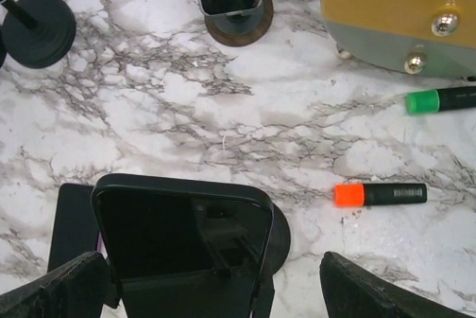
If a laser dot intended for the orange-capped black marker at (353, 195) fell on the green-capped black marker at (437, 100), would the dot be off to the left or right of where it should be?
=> right
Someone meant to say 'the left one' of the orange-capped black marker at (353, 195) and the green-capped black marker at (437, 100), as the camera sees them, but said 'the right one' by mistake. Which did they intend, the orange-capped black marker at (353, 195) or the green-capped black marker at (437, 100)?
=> the orange-capped black marker
